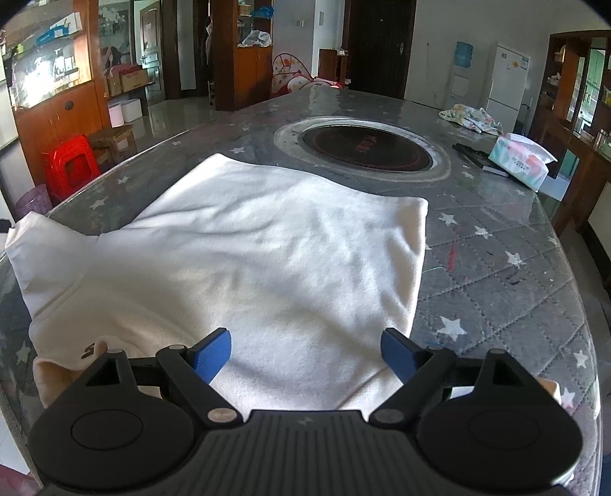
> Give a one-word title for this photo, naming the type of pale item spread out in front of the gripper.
Garment
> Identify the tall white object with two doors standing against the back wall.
It is a refrigerator.
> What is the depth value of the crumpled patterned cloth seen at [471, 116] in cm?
70.4 cm.
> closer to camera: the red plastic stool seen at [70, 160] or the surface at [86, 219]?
The surface at [86, 219].
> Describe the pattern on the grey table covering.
The grey covering has scattered white stars and a quilted pattern of crossing lines.
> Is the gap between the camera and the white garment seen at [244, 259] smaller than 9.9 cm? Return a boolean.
False
